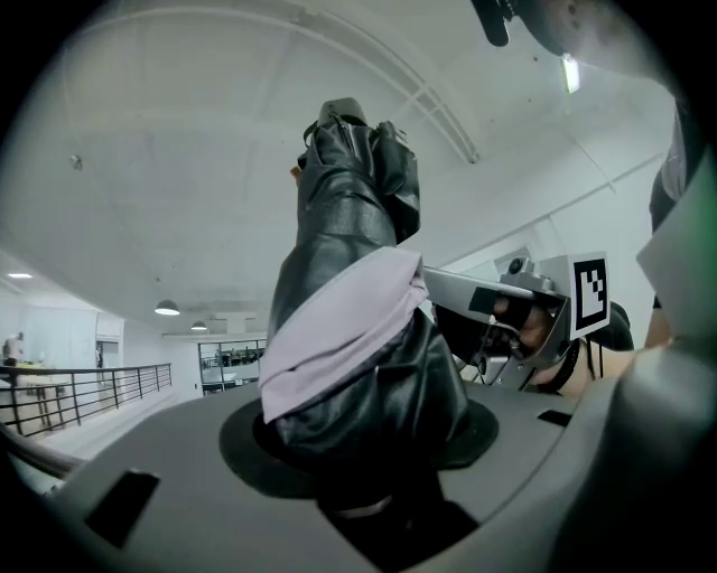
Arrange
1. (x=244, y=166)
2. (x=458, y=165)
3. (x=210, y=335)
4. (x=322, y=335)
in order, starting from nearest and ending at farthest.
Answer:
1. (x=322, y=335)
2. (x=244, y=166)
3. (x=458, y=165)
4. (x=210, y=335)

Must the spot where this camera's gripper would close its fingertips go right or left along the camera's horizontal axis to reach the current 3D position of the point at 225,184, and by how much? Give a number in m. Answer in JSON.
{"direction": "left", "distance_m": 1.960}

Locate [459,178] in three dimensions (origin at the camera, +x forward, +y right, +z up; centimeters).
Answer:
(229.4, 170.0, 183.1)

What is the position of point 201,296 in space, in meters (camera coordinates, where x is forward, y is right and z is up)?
(4.443, -5.242, -0.286)

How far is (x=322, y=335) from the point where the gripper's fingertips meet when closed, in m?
0.051

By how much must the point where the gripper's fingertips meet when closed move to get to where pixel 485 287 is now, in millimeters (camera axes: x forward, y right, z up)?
(0, 88, 54)

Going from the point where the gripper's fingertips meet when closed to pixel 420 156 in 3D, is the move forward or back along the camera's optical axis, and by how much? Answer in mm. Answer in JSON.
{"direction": "forward", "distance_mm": 2013}

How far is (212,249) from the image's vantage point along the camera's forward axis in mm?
3020

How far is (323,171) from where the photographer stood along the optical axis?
0.363 feet

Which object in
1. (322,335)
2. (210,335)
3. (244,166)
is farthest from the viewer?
(210,335)

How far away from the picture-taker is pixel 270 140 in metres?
1.531

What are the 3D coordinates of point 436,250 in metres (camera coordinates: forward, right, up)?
(2.804, 1.383, 0.664)

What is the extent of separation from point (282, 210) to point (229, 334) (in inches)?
211.75

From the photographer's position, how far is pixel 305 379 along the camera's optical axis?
0.073 metres

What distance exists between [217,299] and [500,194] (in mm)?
8034

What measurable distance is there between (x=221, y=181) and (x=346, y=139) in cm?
297.4

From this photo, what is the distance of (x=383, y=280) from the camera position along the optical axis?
92 millimetres

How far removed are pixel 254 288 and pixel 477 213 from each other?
624.0 centimetres

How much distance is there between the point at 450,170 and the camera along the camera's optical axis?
2.380m

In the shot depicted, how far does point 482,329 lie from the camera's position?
0.468 feet

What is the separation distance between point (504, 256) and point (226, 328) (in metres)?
9.279

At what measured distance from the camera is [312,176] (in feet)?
0.373

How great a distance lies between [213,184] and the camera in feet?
5.881

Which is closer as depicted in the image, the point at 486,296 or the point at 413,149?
the point at 486,296

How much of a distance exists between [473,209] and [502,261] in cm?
260.0

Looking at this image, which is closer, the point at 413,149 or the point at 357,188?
the point at 357,188

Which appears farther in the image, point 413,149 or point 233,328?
point 233,328
